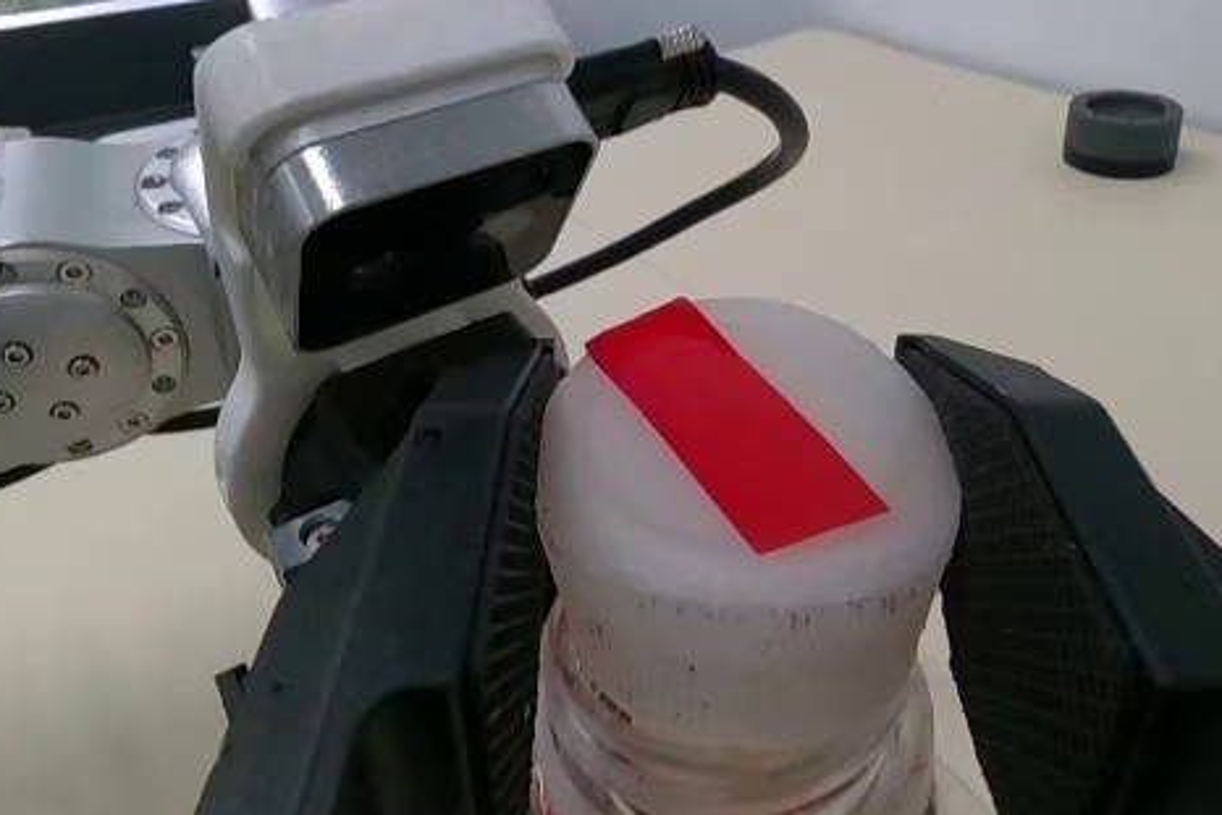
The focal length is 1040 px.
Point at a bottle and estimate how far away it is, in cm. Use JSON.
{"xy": [748, 501], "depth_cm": 7.9}
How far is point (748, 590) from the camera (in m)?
0.074
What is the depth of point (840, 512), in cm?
7.9
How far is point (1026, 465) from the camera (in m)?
0.074
